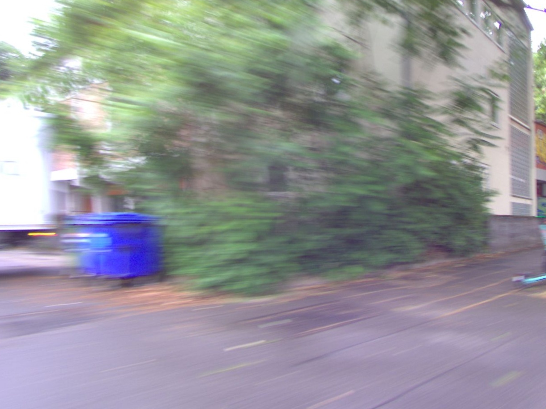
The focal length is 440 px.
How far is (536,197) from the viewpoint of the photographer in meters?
23.6

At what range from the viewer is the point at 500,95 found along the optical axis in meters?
16.7

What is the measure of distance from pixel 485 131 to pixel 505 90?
3111mm

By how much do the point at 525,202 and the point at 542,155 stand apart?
4347mm

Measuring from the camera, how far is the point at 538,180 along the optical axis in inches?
794

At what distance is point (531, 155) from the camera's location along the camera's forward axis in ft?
65.3

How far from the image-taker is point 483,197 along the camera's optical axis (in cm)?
1497

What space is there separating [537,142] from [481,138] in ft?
26.6

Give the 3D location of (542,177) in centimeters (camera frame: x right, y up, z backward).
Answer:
(1465, 132, -2198)

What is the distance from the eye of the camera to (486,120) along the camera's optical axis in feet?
49.2

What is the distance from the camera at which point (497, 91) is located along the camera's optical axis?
16.5m

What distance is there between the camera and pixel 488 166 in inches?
597

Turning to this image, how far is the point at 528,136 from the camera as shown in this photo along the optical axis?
64.2 ft

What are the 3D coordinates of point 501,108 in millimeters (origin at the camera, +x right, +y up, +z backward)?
(9472, 3603, -16669)

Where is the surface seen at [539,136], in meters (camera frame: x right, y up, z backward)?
(14.21, 3.31, -21.52)
